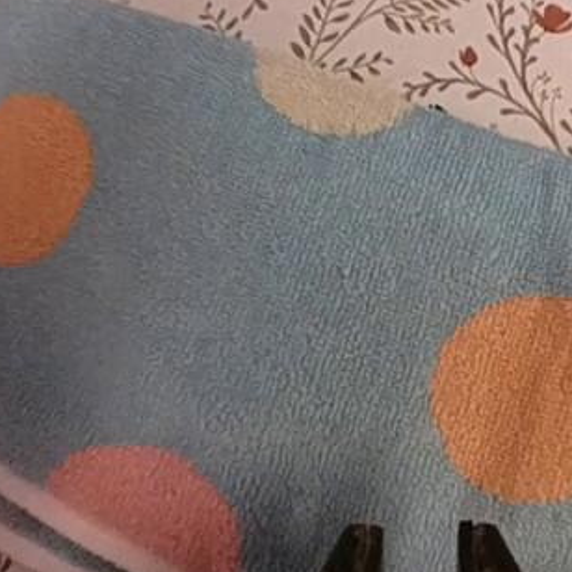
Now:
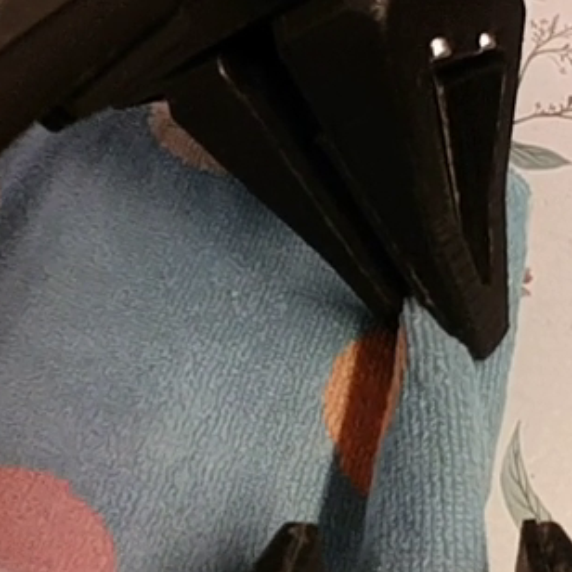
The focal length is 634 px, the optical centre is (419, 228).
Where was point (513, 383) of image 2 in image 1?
out of view
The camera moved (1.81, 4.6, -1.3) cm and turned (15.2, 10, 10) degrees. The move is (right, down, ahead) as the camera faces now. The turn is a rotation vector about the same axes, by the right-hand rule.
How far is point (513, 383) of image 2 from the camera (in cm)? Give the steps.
In image 1: out of view, so can't triangulate
Estimated depth ≈ 14.5 cm
